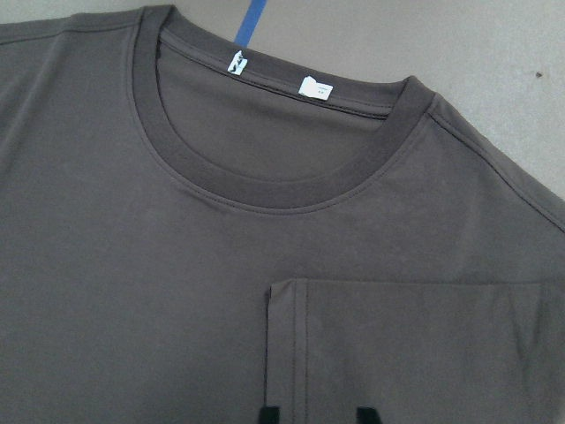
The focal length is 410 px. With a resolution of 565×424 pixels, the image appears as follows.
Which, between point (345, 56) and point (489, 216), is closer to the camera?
point (489, 216)

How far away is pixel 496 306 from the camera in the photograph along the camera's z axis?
0.226 m

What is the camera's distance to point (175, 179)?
257 millimetres

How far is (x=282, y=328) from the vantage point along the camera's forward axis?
233 millimetres

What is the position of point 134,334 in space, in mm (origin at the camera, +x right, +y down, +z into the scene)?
(-87, 72, 239)

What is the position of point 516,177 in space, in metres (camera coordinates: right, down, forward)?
(0.136, -0.020, 0.238)

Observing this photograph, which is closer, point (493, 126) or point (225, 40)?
point (493, 126)

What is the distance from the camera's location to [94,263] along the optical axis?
25.0 cm

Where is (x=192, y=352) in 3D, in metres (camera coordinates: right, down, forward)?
(-0.052, 0.081, 0.234)

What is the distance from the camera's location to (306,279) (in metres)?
0.237

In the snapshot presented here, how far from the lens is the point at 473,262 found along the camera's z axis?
0.760 feet

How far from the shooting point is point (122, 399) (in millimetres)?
232

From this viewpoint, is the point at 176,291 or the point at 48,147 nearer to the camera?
the point at 176,291

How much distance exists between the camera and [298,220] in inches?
9.68

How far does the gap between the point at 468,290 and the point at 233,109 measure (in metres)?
0.178

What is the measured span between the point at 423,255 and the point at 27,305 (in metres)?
0.238

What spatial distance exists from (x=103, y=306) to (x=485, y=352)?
219 mm

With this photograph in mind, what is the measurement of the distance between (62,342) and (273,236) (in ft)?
0.458

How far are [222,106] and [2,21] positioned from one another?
7.08 inches

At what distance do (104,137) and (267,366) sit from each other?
0.177 m

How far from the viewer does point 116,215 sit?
255mm
